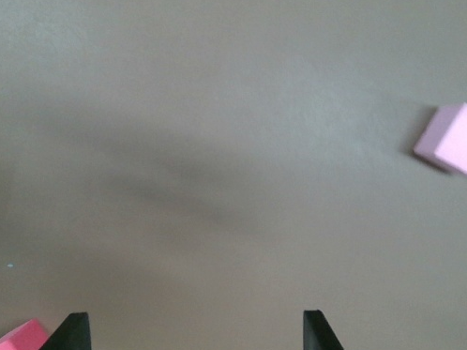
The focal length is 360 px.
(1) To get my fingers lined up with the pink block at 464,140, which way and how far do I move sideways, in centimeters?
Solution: right: 27.5 centimeters
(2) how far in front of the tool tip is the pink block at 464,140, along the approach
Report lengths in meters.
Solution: 0.232 meters
